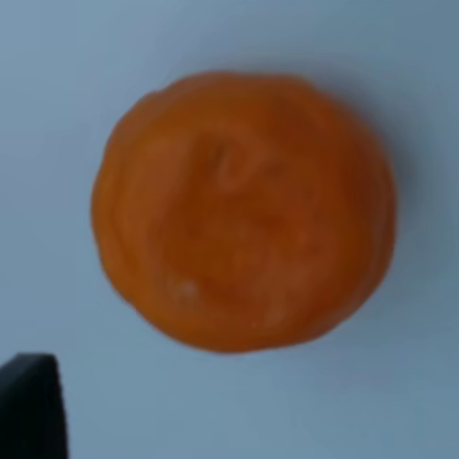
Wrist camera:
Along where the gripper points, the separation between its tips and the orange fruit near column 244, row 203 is 5.3 centimetres.
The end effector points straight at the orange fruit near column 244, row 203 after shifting 2.0 centimetres left and 1.0 centimetres up.
